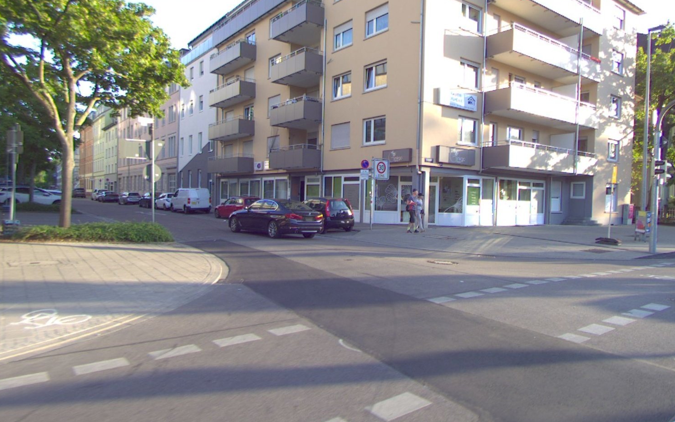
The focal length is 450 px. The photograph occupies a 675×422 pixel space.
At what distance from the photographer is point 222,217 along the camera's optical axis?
90.9 ft

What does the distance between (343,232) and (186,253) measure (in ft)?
29.0

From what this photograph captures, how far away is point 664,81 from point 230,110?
3068 centimetres

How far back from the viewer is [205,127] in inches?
1639

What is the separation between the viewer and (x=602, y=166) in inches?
1132

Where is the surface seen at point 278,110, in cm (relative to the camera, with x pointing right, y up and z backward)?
(-377, 612, -2844)

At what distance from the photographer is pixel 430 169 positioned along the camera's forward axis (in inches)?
845

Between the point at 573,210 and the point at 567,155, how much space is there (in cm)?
519

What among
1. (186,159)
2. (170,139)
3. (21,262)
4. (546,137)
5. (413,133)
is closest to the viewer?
(21,262)

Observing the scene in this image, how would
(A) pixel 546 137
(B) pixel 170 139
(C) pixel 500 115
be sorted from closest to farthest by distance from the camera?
(C) pixel 500 115
(A) pixel 546 137
(B) pixel 170 139

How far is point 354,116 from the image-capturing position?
24.6m

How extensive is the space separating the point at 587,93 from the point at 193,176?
113ft

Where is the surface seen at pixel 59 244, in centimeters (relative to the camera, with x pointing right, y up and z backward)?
(-743, -86, -1168)

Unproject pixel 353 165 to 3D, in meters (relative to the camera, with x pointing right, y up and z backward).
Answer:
(0.86, 2.41, -24.69)

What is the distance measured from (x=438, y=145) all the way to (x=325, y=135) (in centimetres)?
779

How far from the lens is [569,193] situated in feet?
95.9

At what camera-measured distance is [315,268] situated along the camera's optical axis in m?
9.89

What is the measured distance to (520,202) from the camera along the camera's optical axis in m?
26.2

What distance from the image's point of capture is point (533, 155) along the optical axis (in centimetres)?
2346

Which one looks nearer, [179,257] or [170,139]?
[179,257]

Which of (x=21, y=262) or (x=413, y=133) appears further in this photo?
(x=413, y=133)

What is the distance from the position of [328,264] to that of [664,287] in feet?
21.1

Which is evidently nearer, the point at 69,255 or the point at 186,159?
the point at 69,255
